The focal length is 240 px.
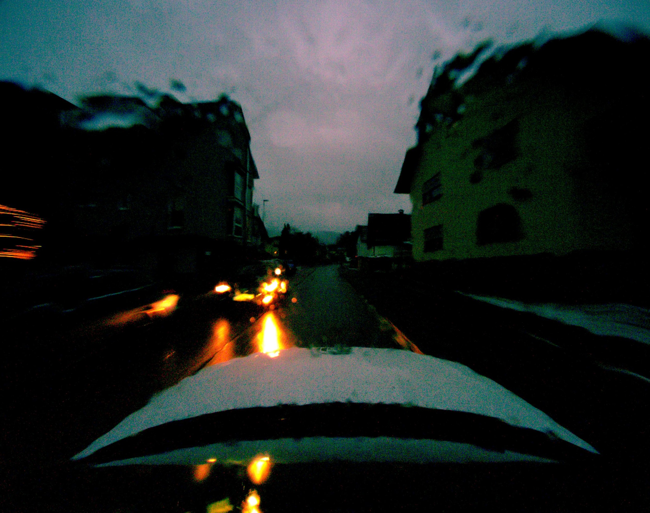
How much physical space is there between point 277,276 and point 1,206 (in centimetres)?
614

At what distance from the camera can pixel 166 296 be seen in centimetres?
496

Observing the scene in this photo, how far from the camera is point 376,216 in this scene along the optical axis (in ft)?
138

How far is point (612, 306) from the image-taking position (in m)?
4.97

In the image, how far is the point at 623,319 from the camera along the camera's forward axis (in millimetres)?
4039

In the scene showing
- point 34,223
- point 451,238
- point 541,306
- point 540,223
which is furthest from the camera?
point 451,238

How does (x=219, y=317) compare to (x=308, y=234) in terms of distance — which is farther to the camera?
(x=308, y=234)

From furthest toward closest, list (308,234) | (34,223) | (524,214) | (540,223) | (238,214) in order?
(308,234) > (238,214) > (524,214) > (540,223) > (34,223)

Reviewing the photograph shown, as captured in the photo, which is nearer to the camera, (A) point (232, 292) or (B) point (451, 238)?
(A) point (232, 292)

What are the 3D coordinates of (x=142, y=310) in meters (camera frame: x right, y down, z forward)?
(-3.29, 0.96, 4.28)

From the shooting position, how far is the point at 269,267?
30.4 ft

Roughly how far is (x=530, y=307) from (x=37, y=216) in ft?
35.4

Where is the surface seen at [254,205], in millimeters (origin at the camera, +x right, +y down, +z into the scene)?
(-7379, -4824, 23828)

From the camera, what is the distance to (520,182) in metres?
8.31

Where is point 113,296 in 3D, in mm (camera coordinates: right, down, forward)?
(-3303, 620, 3718)

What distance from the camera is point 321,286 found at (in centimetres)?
1228

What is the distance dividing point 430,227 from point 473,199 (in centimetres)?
360

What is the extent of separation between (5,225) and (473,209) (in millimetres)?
14181

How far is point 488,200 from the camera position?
31.9 feet

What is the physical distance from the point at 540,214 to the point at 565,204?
2.50ft

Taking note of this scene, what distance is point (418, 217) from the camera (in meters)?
15.6

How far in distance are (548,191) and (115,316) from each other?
1089 centimetres

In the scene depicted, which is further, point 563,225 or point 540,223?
point 540,223
